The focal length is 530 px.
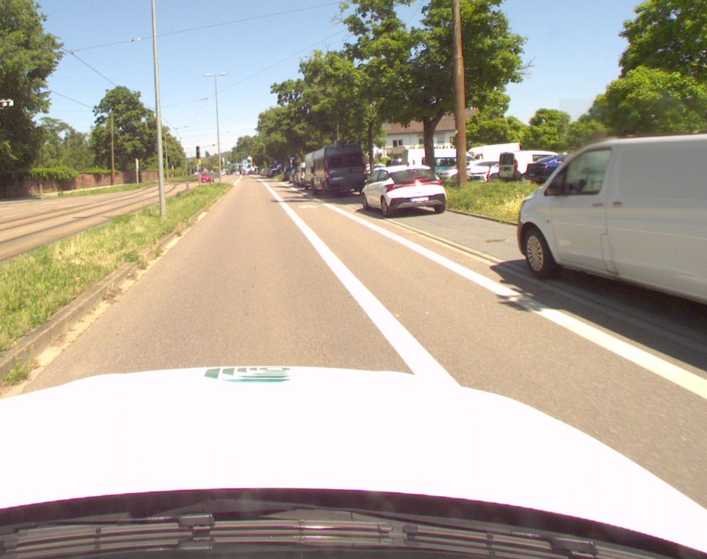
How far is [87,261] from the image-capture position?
7617mm

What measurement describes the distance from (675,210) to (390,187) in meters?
10.7

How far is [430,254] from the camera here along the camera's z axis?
975 cm

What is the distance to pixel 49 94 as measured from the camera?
32.7m

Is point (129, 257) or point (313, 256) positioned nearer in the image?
point (129, 257)

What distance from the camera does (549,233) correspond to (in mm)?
7382

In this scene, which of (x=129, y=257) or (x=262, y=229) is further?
(x=262, y=229)

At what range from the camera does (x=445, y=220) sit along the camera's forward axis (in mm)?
14558

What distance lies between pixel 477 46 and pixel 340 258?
15.0 meters

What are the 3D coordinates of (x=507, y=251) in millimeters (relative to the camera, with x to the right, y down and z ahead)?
(2491, -529, 9760)

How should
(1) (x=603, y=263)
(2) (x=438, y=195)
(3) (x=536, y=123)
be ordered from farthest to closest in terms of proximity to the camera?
(3) (x=536, y=123)
(2) (x=438, y=195)
(1) (x=603, y=263)

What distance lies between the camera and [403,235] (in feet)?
40.7

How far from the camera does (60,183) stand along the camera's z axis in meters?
50.0

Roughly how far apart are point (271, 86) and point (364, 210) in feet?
145

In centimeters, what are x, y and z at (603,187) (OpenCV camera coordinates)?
(259, -102, 623)

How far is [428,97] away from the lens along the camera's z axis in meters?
19.5

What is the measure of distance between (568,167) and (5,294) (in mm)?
6923

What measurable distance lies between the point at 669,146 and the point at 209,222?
12335 mm

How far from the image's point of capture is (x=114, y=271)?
713 cm

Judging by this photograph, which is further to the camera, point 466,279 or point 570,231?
point 466,279

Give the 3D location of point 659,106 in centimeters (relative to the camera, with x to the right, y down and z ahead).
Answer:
(1799, -1053, 3486)

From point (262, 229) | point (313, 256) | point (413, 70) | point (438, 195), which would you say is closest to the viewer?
point (313, 256)

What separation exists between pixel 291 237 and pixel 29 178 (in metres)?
41.7
